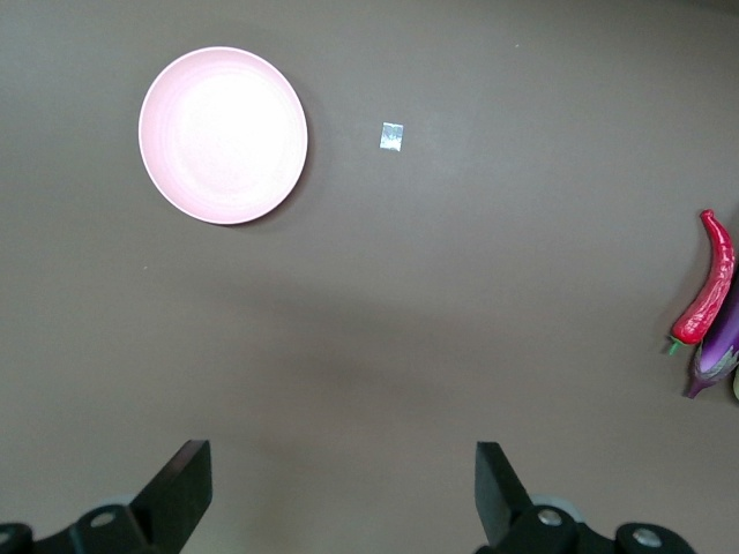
Input: how wide is the pink plate at <223, 135>, more than 4.7 in?
a) Yes b) No
Output: a) Yes
